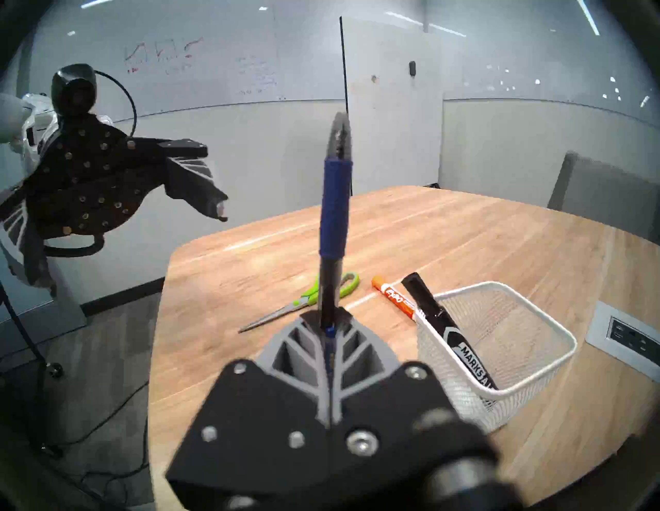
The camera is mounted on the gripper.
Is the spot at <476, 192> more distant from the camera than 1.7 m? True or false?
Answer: True.
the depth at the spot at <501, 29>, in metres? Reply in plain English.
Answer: About 1.70 m from the camera.
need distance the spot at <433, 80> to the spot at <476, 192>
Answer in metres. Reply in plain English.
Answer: ~1.20 m
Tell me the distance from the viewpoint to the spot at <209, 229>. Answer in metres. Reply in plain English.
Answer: Estimated at 1.87 m.
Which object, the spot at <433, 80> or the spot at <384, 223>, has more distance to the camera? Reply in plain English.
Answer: The spot at <433, 80> is further.
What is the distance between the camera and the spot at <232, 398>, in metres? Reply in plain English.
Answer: About 0.06 m.
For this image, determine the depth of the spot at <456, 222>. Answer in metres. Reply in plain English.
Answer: 0.64 m from the camera.
